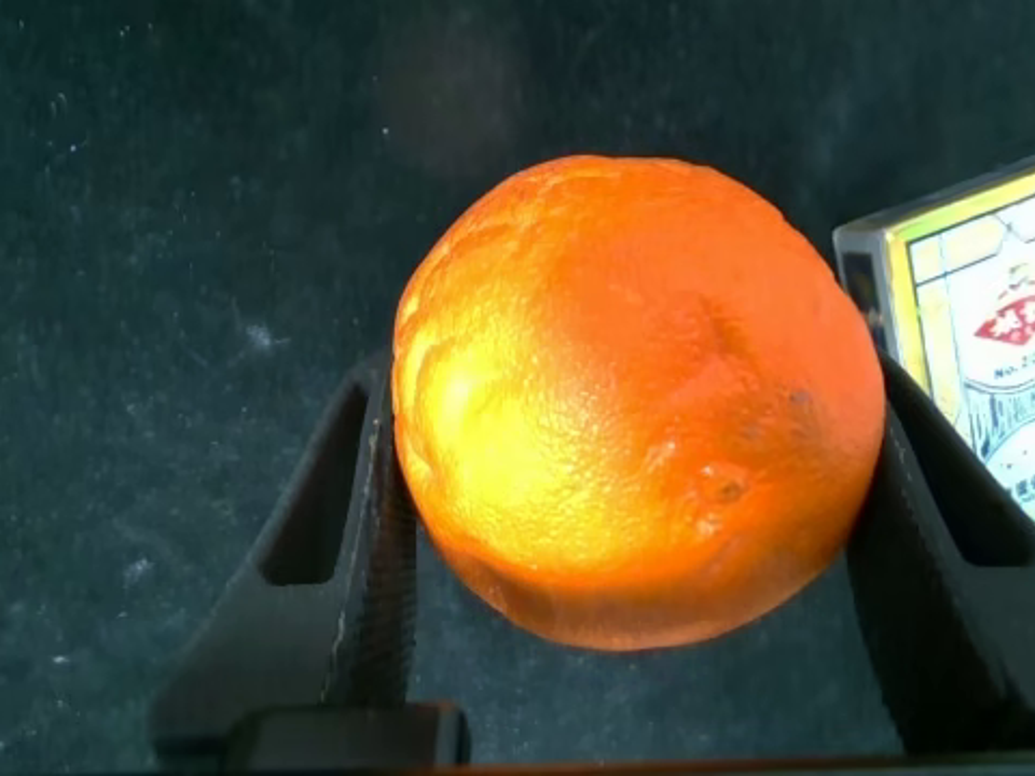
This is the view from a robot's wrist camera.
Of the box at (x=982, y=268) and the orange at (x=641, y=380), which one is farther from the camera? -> box
